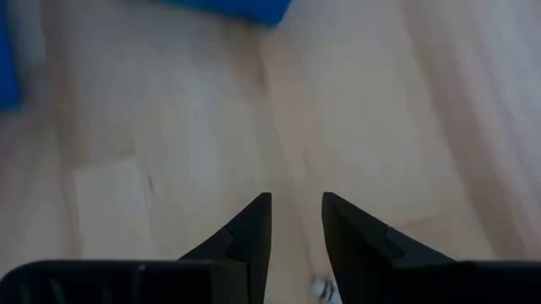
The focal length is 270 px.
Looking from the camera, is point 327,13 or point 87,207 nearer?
point 87,207

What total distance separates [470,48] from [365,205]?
142mm

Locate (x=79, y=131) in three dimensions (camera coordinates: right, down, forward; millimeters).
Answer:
(-124, -14, 174)

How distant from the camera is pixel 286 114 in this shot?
0.605 feet

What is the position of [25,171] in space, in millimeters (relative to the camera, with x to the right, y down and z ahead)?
(-153, 11, 169)

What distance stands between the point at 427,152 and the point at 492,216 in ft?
0.197

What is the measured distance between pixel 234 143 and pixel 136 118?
0.066m

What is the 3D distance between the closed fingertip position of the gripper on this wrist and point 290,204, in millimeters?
68

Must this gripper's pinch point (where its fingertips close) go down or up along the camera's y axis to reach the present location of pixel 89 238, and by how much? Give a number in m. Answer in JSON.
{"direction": "down", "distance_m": 0.033}

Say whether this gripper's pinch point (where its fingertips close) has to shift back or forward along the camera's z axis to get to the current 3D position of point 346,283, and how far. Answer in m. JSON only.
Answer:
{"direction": "back", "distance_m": 0.028}

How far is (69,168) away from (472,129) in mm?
269

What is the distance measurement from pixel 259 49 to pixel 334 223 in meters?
0.142

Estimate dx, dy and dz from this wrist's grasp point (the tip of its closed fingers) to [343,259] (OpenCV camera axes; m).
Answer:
(0.010, 0.013, -0.028)

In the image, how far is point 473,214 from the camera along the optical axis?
0.596 ft

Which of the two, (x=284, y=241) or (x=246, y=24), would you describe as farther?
(x=246, y=24)

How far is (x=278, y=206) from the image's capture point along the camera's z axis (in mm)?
175

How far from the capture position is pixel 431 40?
19.9 centimetres

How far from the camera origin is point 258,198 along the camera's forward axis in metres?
0.095

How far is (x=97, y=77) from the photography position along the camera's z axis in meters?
0.180

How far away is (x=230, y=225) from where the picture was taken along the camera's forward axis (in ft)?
0.243

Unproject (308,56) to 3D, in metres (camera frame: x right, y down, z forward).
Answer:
(0.024, -0.068, 0.192)

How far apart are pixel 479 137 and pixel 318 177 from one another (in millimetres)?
119

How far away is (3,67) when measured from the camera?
169mm

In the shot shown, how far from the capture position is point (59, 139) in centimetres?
17.3
